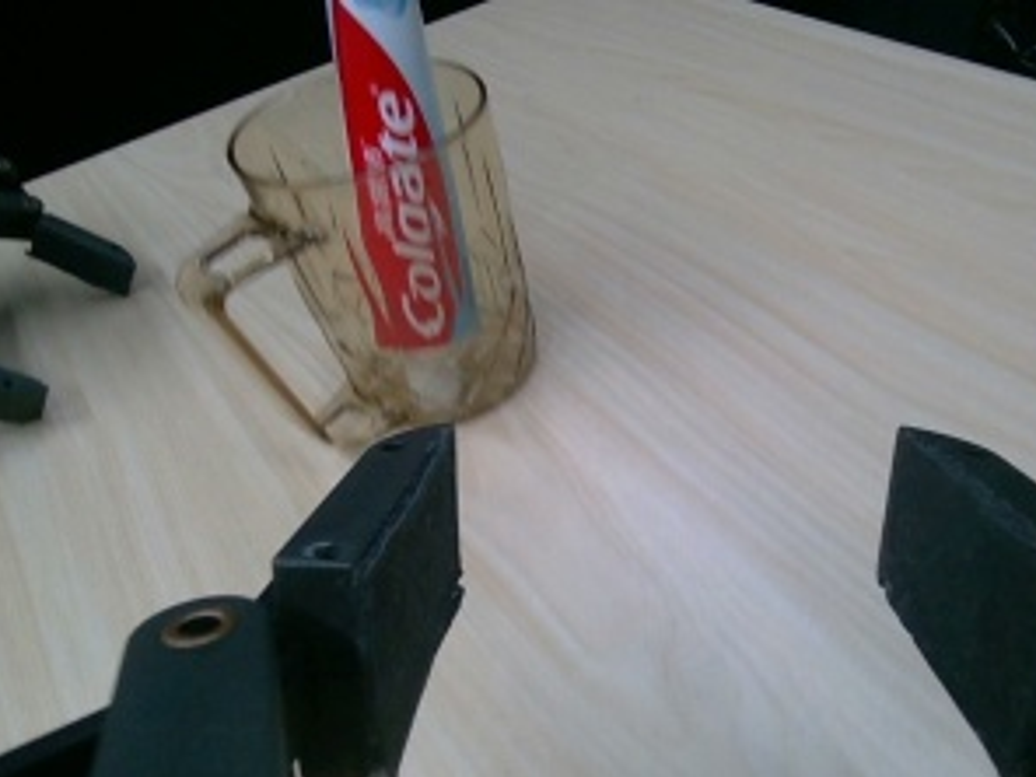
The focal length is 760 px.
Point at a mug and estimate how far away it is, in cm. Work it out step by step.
Location: (432, 344)
Edge pixels: (184, 294), (513, 226)
Span in the image = √((513 - 184)² + (294 - 226)²) = 336 px
Actual span ≈ 10.0 cm
Distance from the camera = focal length · actual span / span in the image = 760 · 10.0 / 336 = 22.6 cm
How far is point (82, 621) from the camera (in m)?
0.24
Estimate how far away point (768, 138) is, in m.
0.38
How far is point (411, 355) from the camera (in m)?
0.25
